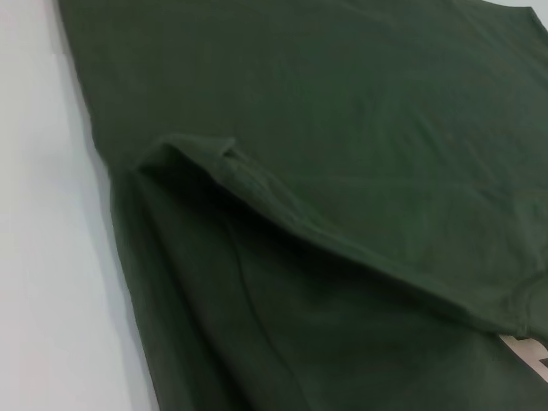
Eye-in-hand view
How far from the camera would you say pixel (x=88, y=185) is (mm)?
The z-distance from the camera to pixel (x=88, y=185) is 254 mm.
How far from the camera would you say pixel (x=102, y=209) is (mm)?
The z-distance from the camera to pixel (x=102, y=209) is 249 mm.
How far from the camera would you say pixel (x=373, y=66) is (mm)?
The z-distance from the camera to pixel (x=373, y=66) is 428 mm.
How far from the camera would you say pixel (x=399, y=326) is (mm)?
The z-distance from the camera to pixel (x=399, y=326) is 274 mm.
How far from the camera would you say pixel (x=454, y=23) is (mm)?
The z-distance from the camera to pixel (x=454, y=23) is 543 mm.
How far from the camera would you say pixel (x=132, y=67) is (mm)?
The z-distance from the camera to pixel (x=132, y=67) is 311 mm.
